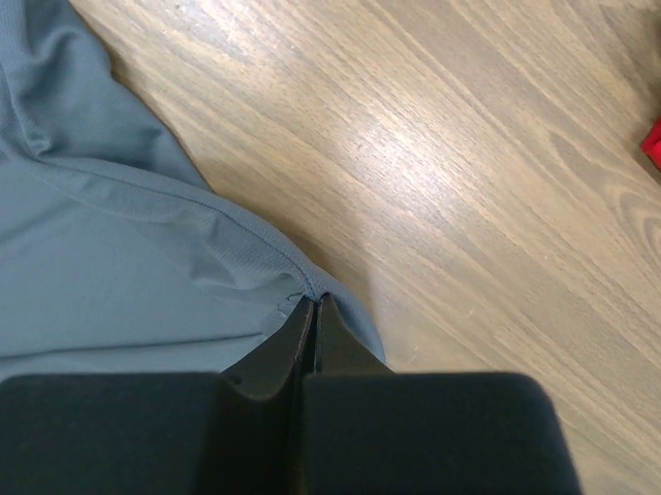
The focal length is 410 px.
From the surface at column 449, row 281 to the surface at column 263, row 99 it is 146 mm.
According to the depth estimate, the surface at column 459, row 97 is 211 mm from the camera.
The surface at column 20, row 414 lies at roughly 32 mm from the camera.
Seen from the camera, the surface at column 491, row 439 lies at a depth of 30 mm.
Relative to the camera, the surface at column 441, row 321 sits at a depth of 248 mm.
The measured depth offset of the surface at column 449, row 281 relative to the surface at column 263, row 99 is 33 mm.
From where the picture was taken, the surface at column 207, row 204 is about 196 mm away.
